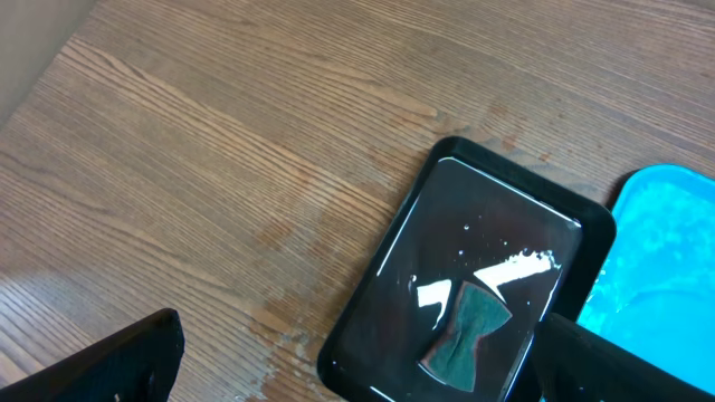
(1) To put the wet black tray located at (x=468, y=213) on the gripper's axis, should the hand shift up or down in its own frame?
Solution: In gripper coordinates, the vertical direction toward the wet black tray located at (x=468, y=213) is down.
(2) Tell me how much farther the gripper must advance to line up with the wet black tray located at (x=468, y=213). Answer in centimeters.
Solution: Estimated 26.8 cm.
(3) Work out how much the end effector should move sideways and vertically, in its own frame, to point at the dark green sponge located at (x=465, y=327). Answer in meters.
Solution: Go 0.106 m to the right and 0.200 m down.
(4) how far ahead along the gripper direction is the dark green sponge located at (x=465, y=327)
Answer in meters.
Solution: 0.199 m forward.
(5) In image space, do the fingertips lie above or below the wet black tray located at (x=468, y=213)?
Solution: The fingertips appear below the wet black tray located at (x=468, y=213) in the image.
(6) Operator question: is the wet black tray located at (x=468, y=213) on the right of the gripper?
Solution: yep
